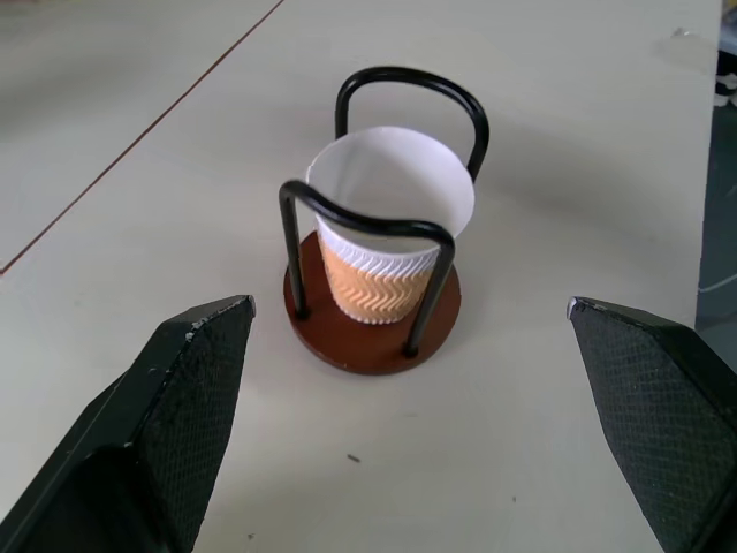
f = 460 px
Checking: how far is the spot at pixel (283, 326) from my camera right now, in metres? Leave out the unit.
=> 0.256
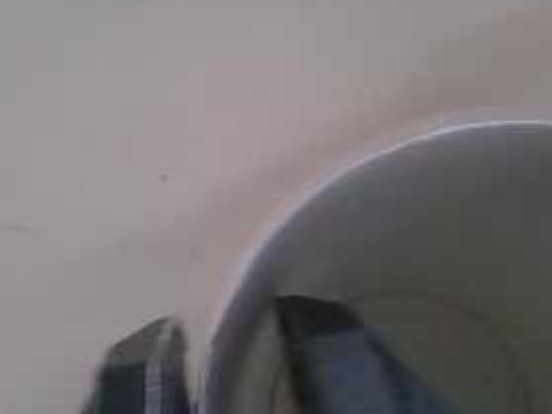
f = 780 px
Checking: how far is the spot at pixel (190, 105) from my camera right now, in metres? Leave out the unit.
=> 0.169
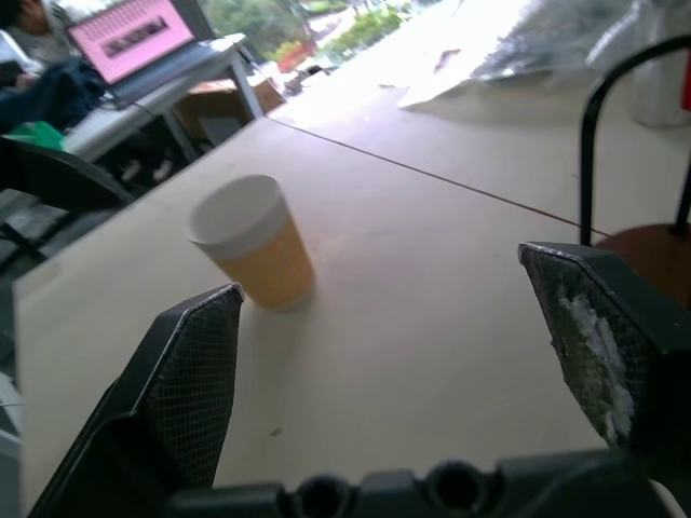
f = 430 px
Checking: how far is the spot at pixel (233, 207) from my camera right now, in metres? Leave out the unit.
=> 0.298
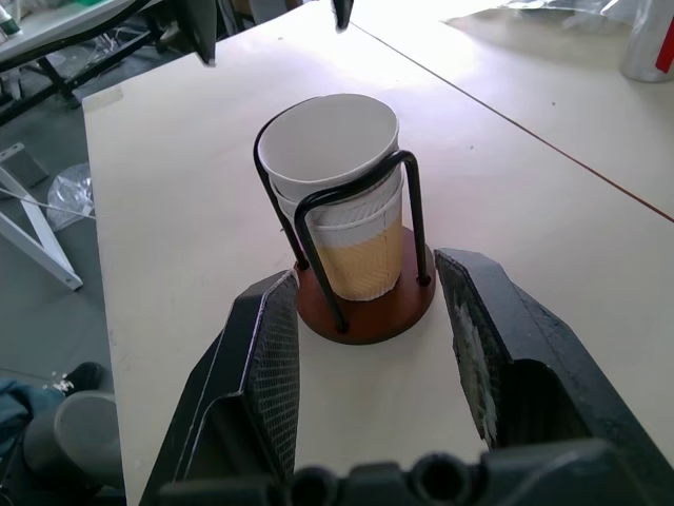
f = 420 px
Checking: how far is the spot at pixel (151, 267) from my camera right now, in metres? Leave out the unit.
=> 0.338
